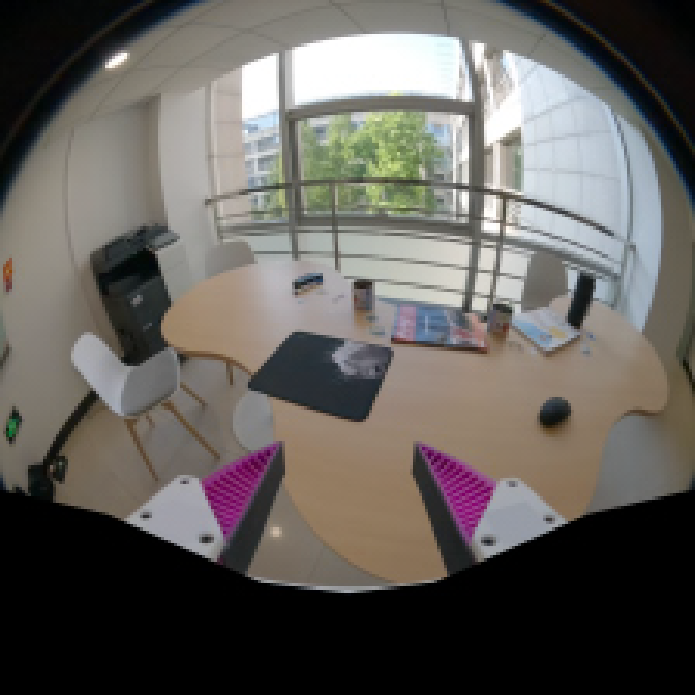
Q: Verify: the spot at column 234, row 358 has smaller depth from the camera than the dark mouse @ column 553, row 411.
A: No
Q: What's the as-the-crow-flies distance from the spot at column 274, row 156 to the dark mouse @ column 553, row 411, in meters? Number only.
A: 2.712
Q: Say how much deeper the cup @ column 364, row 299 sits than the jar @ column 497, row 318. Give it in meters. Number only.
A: 0.154
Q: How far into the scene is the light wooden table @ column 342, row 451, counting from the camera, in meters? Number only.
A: 0.470
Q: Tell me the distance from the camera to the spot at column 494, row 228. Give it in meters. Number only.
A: 1.679
